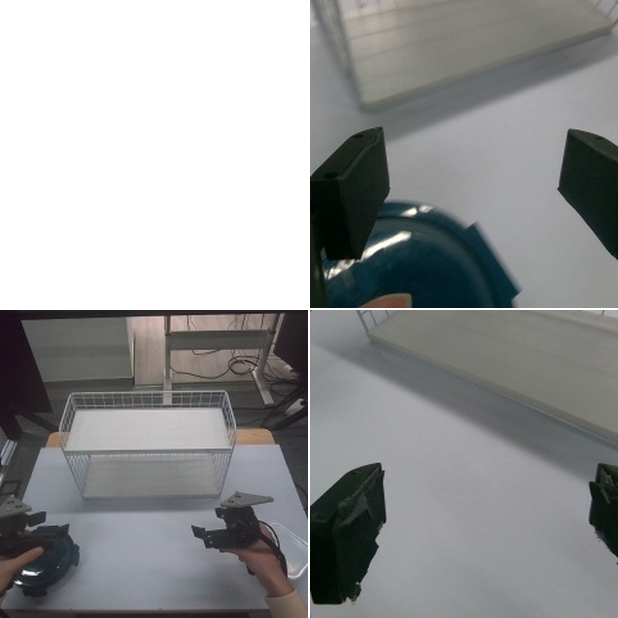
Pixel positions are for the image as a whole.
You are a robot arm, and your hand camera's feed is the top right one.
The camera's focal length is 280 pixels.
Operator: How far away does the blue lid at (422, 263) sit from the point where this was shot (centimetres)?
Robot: 17.1 centimetres
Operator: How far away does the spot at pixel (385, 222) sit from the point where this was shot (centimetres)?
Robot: 17.5 centimetres
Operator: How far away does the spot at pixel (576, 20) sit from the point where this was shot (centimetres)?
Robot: 41.6 centimetres
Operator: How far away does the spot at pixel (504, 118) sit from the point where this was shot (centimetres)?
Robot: 32.4 centimetres
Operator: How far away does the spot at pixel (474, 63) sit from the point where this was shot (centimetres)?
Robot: 33.9 centimetres
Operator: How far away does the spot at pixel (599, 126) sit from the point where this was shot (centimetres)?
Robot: 34.0 centimetres
